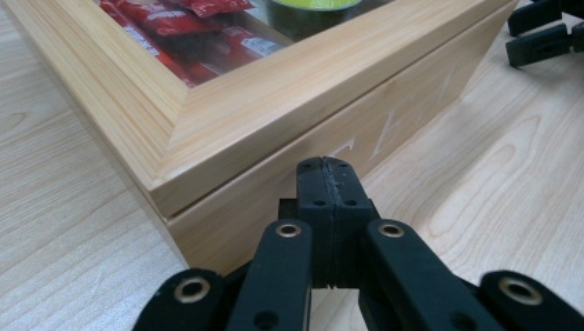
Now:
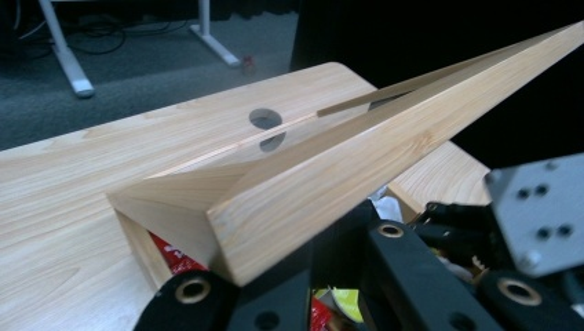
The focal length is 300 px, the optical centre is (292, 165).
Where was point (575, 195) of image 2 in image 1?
out of view
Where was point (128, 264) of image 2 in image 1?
[33, 71]
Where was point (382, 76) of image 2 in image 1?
out of view
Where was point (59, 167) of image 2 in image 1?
out of view
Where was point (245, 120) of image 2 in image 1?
out of view
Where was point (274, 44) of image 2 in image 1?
out of view
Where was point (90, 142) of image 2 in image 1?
out of view
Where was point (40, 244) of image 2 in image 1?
out of view
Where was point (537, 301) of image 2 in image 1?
on the gripper
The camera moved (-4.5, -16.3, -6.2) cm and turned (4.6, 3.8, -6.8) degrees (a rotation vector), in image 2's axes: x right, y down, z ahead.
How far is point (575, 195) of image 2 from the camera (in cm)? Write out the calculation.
Same point in image 1: out of view, so can't triangulate
Depth by eye ~ 13.3 cm
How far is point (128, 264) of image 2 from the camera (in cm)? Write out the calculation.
Same point in image 1: (33, 71)
Lens distortion: small
With the camera's turn undone = (33, 71) rotated by (-4.6, -3.8, 6.8) degrees = (16, 60)
Disparity in y = 60 - 264 = -204 px
Pixels from centre = 60 - 165 = -105 px
Depth = (focal length * move down - pixels from centre * move ahead) / disparity = (300 * (-16.3) - (-105) * (-6.2)) / (-204) = (-4890 - 651) / (-204) = -5541 / (-204) = 27.2 cm
